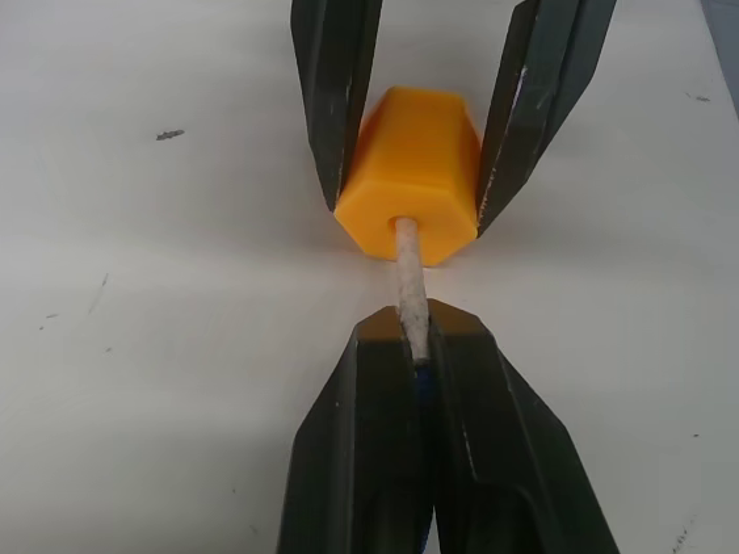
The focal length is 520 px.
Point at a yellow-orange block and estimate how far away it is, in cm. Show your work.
Position in the image: (414, 175)
Edge pixels: (353, 164), (476, 186)
Size in the image = √((476 − 353)² + (186 − 164)²) = 125 px
Physical size ≈ 2.7 cm
Depth = focal length × physical size / size in the image = 520 × 2.7 / 125 = 11.2 cm
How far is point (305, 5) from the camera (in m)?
0.10
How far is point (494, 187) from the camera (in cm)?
10.7
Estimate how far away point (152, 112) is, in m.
0.15
